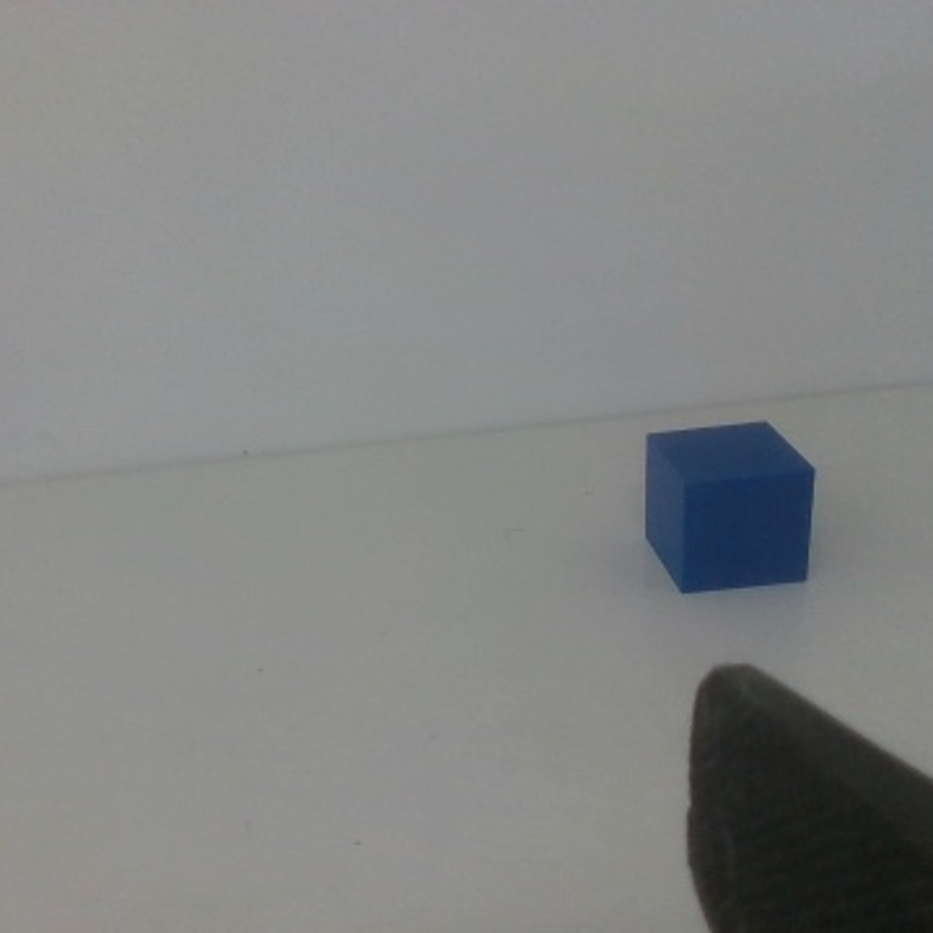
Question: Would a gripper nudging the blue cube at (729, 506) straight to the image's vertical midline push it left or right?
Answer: left

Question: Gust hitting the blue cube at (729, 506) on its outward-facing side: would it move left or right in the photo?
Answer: left

